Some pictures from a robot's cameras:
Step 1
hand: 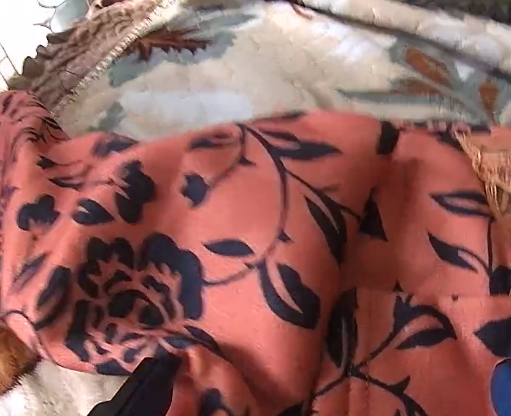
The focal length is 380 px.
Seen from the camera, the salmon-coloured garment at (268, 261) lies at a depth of 0.12 m.
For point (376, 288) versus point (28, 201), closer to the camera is point (376, 288).
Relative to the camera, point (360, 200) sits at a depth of 0.14 m.
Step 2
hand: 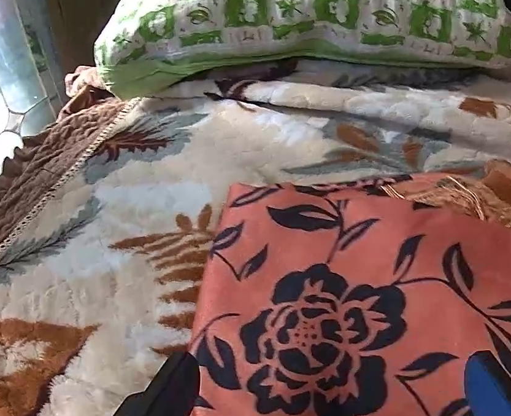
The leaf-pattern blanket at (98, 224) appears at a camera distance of 0.28 m.
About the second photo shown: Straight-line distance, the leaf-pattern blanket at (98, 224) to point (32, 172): 0.19 m.
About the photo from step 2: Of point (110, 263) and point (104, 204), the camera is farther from point (104, 204).
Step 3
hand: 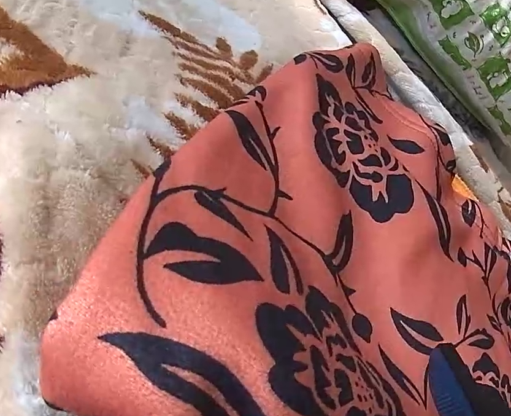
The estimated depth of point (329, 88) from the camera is 0.18 m.
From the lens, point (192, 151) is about 0.12 m away.
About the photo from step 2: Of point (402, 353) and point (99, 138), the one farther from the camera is point (99, 138).
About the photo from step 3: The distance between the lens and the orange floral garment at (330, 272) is 0.13 m.
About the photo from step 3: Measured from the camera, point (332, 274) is 0.13 m away.
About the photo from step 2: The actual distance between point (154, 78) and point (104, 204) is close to 0.19 m.
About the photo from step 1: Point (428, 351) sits 0.11 m from the camera.
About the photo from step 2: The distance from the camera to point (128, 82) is 0.42 m.
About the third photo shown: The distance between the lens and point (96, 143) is 0.13 m.
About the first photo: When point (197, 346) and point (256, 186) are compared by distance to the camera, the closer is point (197, 346).
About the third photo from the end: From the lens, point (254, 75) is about 0.25 m away.
